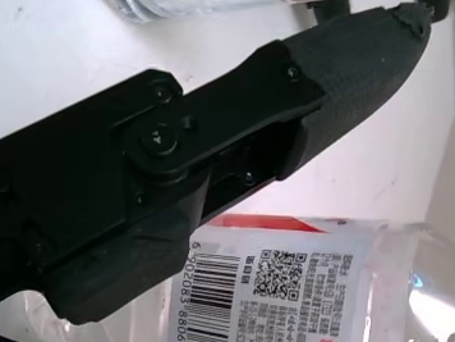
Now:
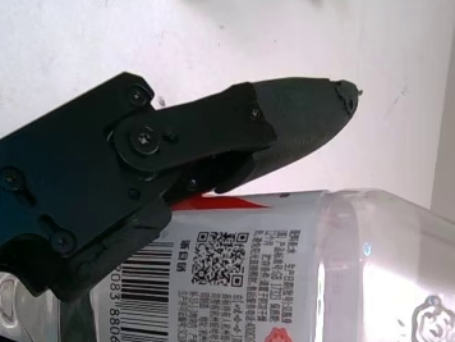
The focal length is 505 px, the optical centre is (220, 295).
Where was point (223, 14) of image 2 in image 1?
[201, 49]
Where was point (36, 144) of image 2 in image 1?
on the gripper
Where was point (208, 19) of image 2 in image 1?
[180, 51]
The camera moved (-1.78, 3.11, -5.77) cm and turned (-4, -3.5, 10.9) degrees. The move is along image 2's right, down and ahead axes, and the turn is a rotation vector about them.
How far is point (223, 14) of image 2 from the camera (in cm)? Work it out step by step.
In image 1: (201, 49)
Lens distortion: small
With the camera's turn undone = (201, 49) rotated by (4, 3.5, -10.9) degrees = (180, 10)
Disparity in x = 180 - 223 = -43 px
Pixels from centre = 180 - 220 = -40 px
Depth = (focal length * move right - pixels from centre * move ahead) / disparity = (505 * (-1.78) - (-40) * (-5.77)) / (-43) = (-898.9 - 230.8) / (-43) = -1129.7 / (-43) = 26.3 cm
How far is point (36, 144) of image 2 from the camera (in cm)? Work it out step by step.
In image 1: it moves with the camera, so can't triangulate
Depth by eye: about 7.3 cm
